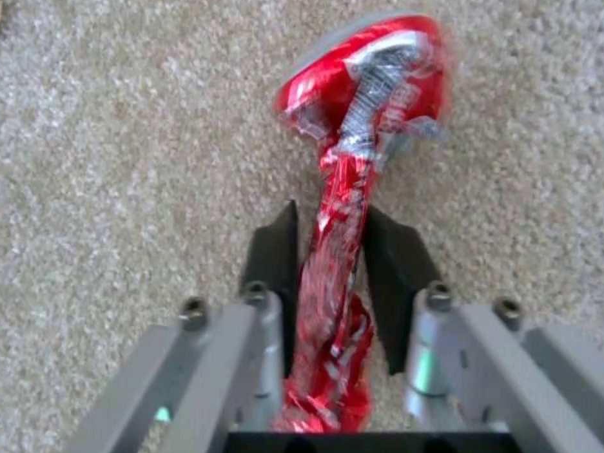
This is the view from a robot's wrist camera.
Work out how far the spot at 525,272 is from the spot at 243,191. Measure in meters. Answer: That's roughly 0.131 m.
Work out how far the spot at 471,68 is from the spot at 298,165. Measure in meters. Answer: That's roughly 0.084 m.
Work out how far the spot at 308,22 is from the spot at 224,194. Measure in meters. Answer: That's roughly 0.072 m.
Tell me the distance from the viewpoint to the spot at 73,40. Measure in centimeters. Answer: Maybe 16.1 cm.
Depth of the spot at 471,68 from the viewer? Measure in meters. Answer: Approximately 0.139 m.
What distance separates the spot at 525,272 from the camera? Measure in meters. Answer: The depth is 0.137 m.
